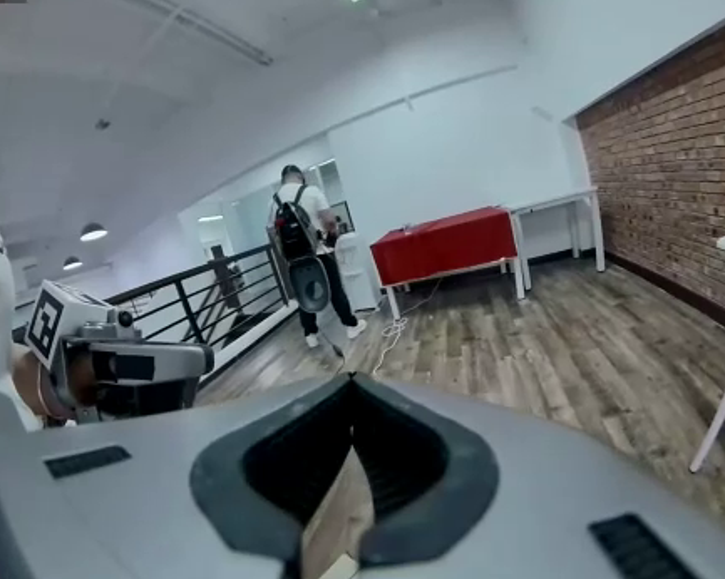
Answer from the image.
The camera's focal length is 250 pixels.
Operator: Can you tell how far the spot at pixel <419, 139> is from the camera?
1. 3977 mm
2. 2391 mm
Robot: 2
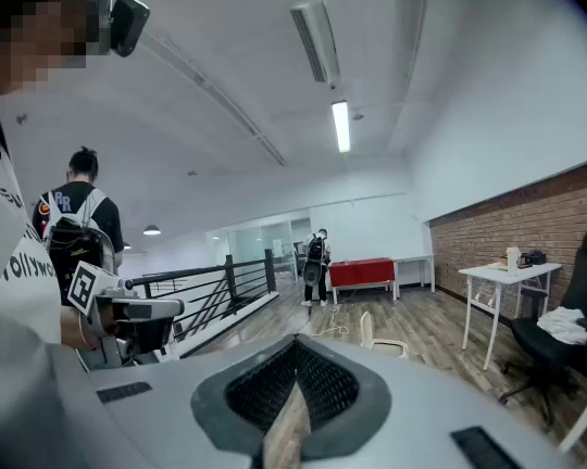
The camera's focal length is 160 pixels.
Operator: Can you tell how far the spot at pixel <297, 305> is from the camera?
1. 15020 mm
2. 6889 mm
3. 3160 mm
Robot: 3
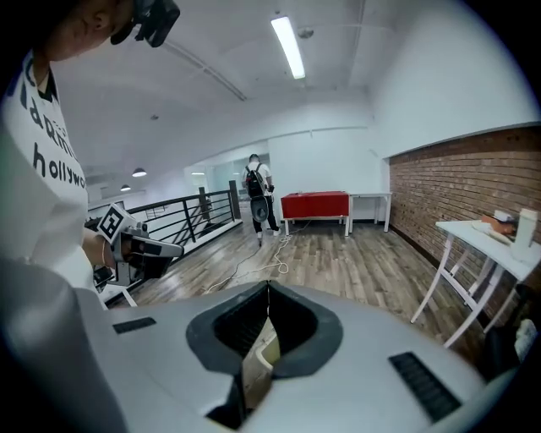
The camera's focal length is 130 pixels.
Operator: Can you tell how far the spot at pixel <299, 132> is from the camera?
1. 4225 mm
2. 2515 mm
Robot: 2
